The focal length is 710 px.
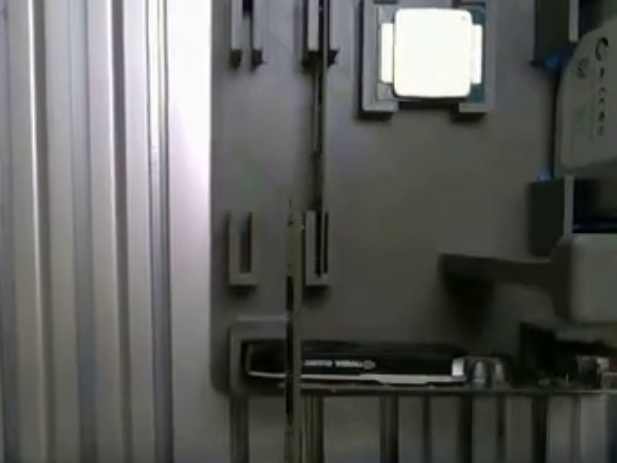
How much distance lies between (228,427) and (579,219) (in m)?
0.198

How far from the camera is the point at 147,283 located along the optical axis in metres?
0.357

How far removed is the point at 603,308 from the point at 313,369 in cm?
11.1

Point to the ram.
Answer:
[292, 333]

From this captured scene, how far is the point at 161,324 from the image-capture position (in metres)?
0.358

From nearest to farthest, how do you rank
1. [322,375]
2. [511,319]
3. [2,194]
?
[322,375] → [2,194] → [511,319]

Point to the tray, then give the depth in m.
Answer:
(379, 188), 0.366 m

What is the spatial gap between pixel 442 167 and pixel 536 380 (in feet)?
0.394

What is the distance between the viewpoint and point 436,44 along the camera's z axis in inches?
14.08

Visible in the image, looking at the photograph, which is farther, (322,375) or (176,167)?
(176,167)

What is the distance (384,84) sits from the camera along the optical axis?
357 millimetres

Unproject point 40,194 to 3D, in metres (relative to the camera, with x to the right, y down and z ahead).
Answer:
(-0.136, -0.019, 0.353)

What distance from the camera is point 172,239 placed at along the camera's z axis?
359mm

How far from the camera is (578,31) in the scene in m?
0.355

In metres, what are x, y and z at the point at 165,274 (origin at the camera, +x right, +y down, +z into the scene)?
(-0.073, 0.022, 0.359)

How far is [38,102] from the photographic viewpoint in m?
0.357

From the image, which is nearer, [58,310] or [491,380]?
[491,380]

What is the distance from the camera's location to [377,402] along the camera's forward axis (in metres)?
0.373

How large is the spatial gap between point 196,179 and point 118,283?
0.216 ft
